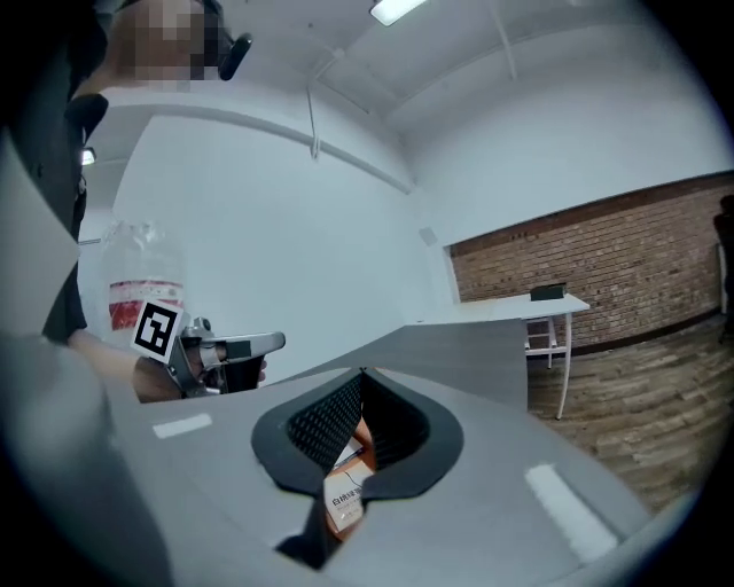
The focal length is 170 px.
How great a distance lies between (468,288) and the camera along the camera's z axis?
1713mm

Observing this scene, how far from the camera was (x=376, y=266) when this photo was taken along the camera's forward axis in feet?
3.870

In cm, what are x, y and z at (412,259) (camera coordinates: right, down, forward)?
(41.1, -24.6, 151.7)

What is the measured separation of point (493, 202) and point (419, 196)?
77.5 centimetres

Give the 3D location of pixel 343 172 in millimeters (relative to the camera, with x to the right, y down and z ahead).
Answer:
(-166, -830, 1118)

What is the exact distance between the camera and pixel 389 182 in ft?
4.980

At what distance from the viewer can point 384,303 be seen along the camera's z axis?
46.13 inches

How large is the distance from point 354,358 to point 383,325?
1.260ft

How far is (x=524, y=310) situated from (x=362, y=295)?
39.31 inches

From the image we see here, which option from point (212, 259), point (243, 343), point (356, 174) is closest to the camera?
point (243, 343)

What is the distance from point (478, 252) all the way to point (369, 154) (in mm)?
1425

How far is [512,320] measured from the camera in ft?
2.407

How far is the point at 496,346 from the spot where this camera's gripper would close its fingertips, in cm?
66.5

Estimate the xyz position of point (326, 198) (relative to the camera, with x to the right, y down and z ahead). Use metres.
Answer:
(-0.244, -0.537, 0.976)

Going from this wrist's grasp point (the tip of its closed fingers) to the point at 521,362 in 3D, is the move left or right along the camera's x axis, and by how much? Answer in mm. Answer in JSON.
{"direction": "right", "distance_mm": 455}

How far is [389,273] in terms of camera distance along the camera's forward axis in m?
1.259

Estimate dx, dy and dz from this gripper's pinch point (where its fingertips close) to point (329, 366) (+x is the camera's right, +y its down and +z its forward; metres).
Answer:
(-0.162, 0.312, 0.641)

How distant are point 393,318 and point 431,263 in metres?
0.879

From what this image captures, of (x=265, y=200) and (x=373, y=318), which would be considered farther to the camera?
(x=373, y=318)

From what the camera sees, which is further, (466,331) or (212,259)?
(466,331)

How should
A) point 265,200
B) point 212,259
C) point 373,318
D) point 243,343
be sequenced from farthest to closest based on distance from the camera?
1. point 373,318
2. point 265,200
3. point 212,259
4. point 243,343

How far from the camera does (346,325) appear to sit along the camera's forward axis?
935 millimetres

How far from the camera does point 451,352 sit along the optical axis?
1.996 ft

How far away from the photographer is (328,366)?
749 mm

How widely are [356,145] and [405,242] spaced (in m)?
0.937

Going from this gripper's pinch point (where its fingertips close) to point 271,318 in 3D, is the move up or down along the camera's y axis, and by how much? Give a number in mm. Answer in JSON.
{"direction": "down", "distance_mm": 79}

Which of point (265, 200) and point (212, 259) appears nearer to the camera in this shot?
point (212, 259)
